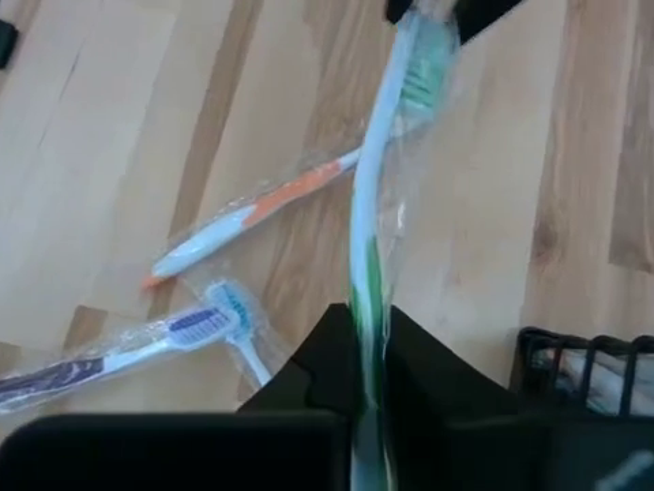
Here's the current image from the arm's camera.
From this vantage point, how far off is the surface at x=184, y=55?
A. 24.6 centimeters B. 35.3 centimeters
A.
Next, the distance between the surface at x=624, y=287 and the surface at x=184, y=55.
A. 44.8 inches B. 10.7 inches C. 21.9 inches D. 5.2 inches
B.
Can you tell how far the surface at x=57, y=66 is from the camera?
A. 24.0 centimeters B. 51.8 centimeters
A.
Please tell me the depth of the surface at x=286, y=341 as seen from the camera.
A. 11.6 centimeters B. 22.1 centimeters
B.
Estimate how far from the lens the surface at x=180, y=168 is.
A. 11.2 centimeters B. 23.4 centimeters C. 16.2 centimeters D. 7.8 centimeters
B.
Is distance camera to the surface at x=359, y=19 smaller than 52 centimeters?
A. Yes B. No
A.
